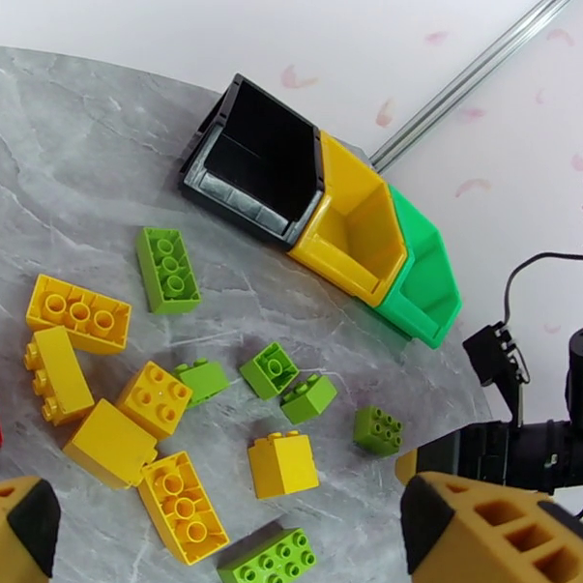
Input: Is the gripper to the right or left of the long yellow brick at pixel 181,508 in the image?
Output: Right.
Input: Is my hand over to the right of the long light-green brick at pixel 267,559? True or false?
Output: False.
